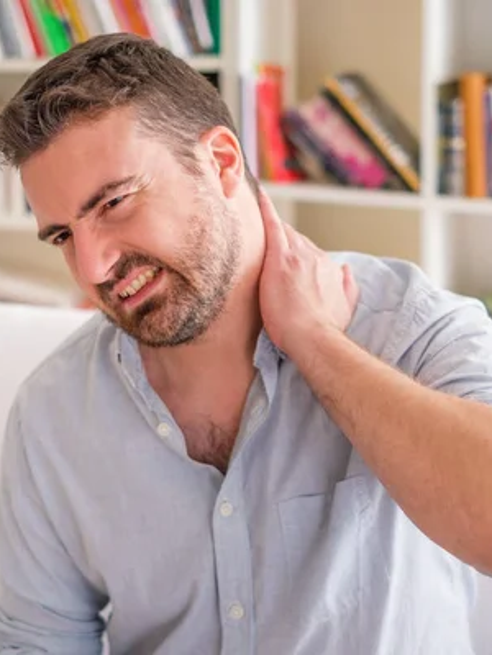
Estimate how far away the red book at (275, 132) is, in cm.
339.6
